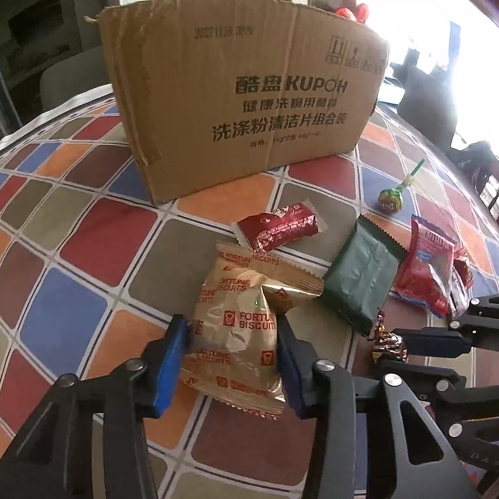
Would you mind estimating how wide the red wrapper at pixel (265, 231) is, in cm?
2.3 centimeters

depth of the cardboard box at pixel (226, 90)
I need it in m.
0.113 meters

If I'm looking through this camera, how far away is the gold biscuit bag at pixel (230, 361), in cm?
9.9 centimeters

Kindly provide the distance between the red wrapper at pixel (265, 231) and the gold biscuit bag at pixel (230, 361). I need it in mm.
82 millimeters

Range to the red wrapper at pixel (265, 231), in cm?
14.6 centimeters

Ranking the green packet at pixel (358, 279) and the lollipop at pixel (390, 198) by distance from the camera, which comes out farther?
the lollipop

